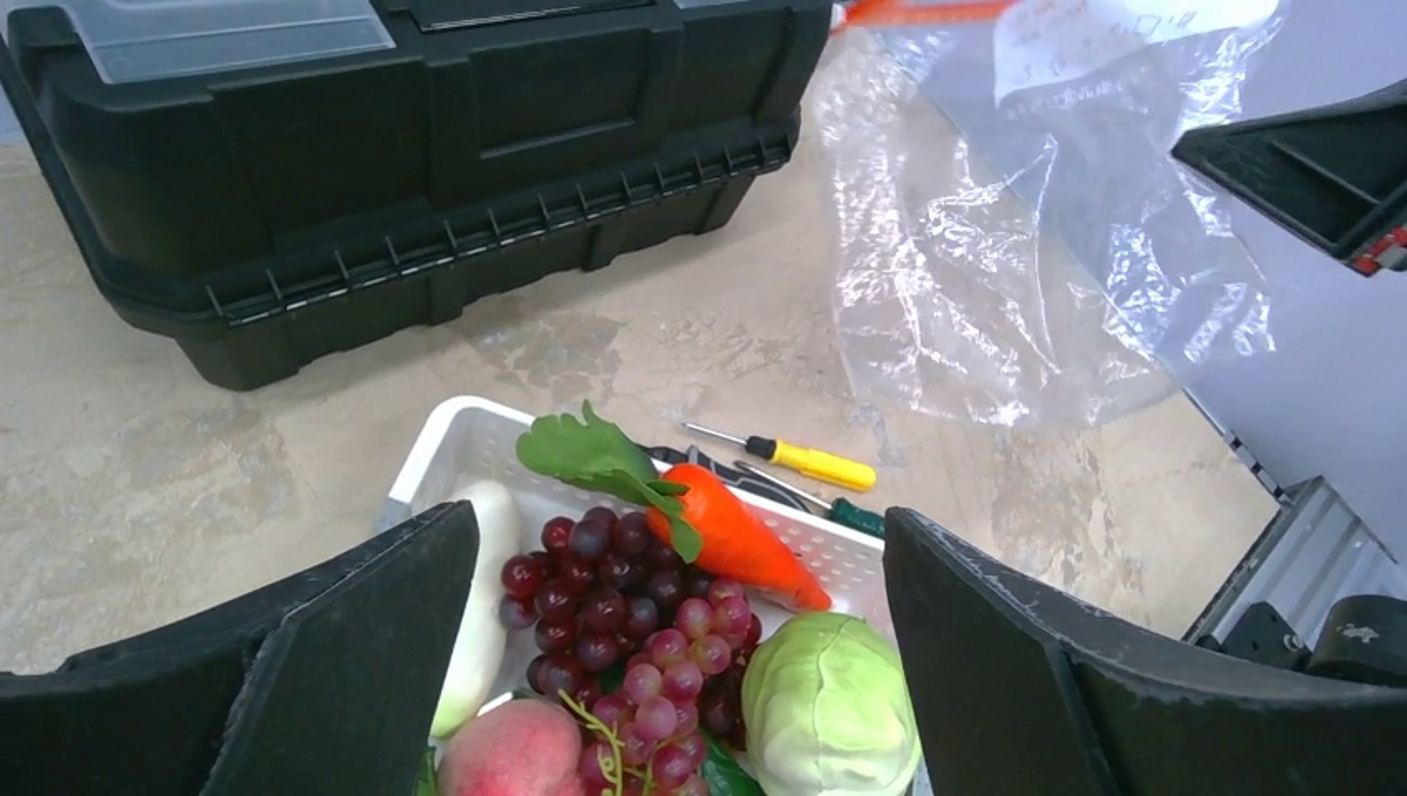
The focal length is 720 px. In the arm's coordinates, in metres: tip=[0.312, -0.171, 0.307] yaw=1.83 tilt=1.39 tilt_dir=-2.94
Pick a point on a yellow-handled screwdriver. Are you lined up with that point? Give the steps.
Yellow-handled screwdriver: at (810, 460)
Going straight down, the gripper lands at: (547, 692)
Offset right in the image ~ 0.169 m
Offset up in the image ~ 0.168 m
Image right, in the arm's axes = (cos(yaw), sin(yaw)) = (cos(1.83), sin(1.83)) = (-0.256, 0.967)
Image up, in the arm's axes = (-sin(yaw), cos(yaw)) = (-0.967, -0.256)
Move = offset right * image right + offset up * image up = 0.169 * (-0.256, 0.967) + 0.168 * (-0.967, -0.256) = (-0.206, 0.120) m
Goal = tip + move = (0.312, -0.171) + (-0.206, 0.120) = (0.106, -0.051) m
Length of the move = sqrt((-0.206)**2 + 0.120**2) = 0.238 m
Lined up (within 0.02 m)? 0.238 >= 0.02, so no
